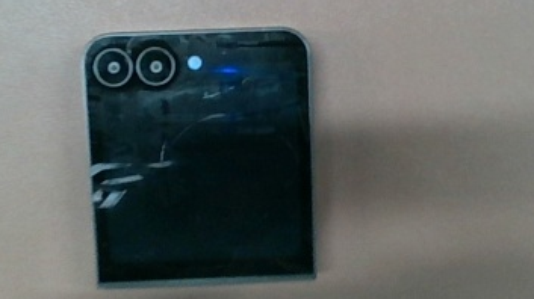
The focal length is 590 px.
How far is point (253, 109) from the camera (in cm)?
19.1
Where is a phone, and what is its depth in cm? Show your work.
Position in the image: (198, 112)
Endpoints: (196, 32), (205, 281)
Span in pixels = √((205 - 196)² + (281 - 32)²) = 249 px
Actual span ≈ 8.3 cm
Depth = focal length · actual span / span in pixels = 590 · 8.3 / 249 = 19.7 cm
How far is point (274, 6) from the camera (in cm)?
19.7
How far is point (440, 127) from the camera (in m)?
0.202
